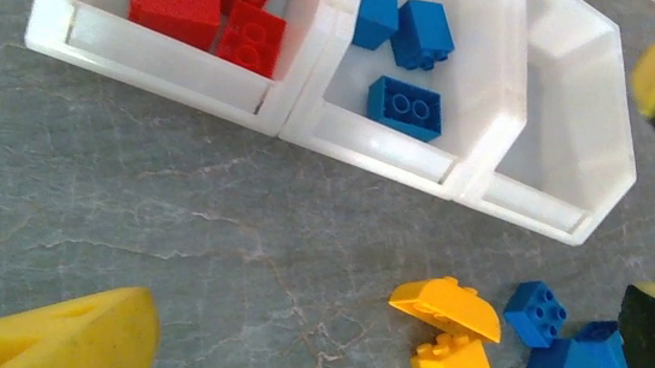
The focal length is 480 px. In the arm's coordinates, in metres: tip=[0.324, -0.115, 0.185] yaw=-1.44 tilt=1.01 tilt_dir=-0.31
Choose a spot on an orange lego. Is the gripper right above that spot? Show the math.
Orange lego: pixel (453, 308)
Going straight down, the gripper lands at: (190, 330)
Error right in the picture: about 0.137 m
Error up in the picture: about 0.012 m
Picture right, in the arm's axes = (cos(yaw), sin(yaw)) = (cos(-1.44), sin(-1.44)) = (0.130, -0.991)
Picture up, in the arm's axes = (-sin(yaw), cos(yaw)) = (0.991, 0.130)
Move = error right * picture right + error up * picture up = 0.137 * (0.130, -0.991) + 0.012 * (0.991, 0.130) = (0.030, -0.134) m
Goal = tip + move = (0.324, -0.115) + (0.030, -0.134) = (0.354, -0.249) m
Length of the move = sqrt(0.030^2 + (-0.134)^2) = 0.137 m
Lined up (within 0.02 m)? 0.137 >= 0.02, so no
